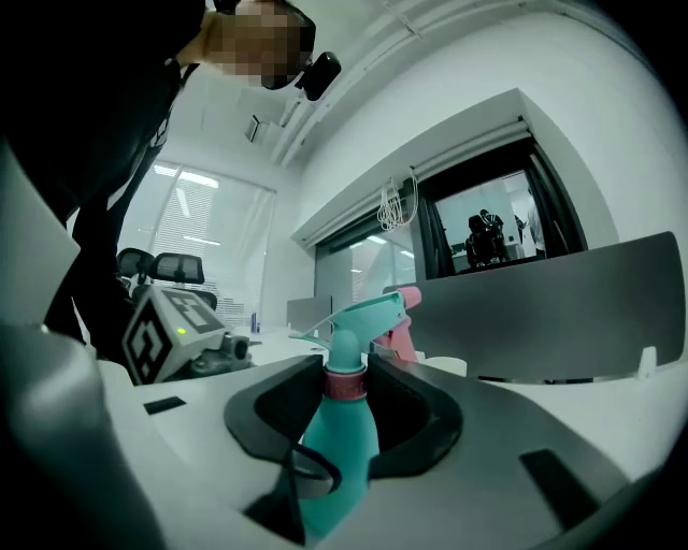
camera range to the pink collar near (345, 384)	9.4 centimeters.
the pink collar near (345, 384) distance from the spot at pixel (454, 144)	111.0 centimeters.
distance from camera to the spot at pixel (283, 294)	174.0 centimeters.
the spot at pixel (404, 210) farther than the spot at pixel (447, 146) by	32.4 centimeters.
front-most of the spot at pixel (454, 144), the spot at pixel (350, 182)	The spot at pixel (454, 144).
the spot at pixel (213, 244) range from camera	138.8 centimeters.
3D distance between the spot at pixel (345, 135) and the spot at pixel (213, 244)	167.5 centimeters.
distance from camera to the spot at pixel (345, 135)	123.4 centimeters.
